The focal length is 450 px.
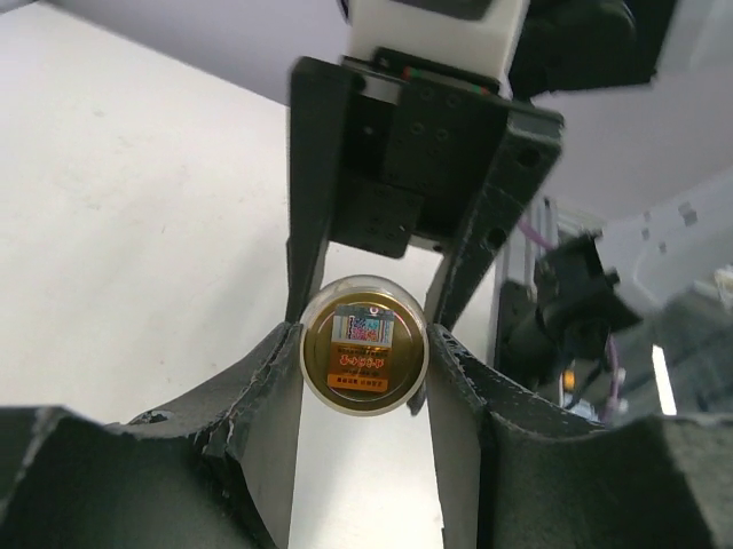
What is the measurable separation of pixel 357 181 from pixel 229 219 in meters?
0.304

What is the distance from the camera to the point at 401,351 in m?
0.135

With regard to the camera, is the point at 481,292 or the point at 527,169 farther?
the point at 481,292

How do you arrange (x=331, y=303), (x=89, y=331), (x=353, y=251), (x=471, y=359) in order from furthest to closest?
(x=353, y=251) > (x=89, y=331) > (x=331, y=303) > (x=471, y=359)

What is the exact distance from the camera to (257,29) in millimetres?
603

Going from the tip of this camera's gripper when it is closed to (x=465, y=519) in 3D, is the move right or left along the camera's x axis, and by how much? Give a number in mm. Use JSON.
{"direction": "right", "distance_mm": 17}

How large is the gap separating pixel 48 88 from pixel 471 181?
1.804ft

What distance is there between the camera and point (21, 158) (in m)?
0.437

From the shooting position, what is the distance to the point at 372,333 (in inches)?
5.31

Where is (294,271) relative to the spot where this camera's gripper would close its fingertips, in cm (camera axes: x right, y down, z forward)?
(-2.9, -2.1, 3.1)

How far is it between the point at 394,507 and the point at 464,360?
27.8 cm

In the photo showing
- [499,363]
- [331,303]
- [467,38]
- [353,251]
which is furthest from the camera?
[353,251]

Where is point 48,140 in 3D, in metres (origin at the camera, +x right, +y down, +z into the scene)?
(-0.331, -0.145, 0.461)

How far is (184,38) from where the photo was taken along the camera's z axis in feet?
2.084

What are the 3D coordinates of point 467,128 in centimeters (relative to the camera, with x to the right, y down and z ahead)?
(3.7, -5.6, 16.6)

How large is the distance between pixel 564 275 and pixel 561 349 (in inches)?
2.68

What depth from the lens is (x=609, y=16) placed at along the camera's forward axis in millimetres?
186

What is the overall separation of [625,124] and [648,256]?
0.334 metres

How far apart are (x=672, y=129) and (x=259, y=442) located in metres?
0.673

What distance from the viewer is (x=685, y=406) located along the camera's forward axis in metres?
0.500

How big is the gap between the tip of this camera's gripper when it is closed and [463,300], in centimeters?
4.9

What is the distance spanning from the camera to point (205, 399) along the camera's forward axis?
84 mm

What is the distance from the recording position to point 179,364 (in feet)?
1.177

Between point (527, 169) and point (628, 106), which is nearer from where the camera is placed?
point (527, 169)

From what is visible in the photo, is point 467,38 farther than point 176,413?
Yes

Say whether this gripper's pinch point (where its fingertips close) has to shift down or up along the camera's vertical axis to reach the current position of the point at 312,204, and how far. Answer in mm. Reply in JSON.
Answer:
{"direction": "up", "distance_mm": 47}

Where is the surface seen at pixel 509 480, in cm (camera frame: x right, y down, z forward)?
(1.6, 2.3, 5.1)
